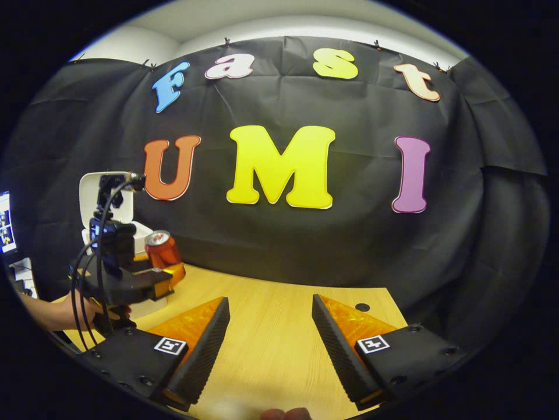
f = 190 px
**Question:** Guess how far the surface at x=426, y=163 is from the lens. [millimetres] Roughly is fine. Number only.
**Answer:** 508

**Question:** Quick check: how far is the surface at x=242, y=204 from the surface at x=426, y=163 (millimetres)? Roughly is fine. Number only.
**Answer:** 708

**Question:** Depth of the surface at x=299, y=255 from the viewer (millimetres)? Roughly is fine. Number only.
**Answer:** 653

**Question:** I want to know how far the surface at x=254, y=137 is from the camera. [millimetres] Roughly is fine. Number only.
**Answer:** 599

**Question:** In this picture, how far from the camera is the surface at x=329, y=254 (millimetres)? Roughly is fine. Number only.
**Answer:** 634

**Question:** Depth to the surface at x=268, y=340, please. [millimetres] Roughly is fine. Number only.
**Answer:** 383

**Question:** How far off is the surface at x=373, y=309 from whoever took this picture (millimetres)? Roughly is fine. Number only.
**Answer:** 514

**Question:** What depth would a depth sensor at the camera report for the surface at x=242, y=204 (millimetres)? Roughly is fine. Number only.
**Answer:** 637

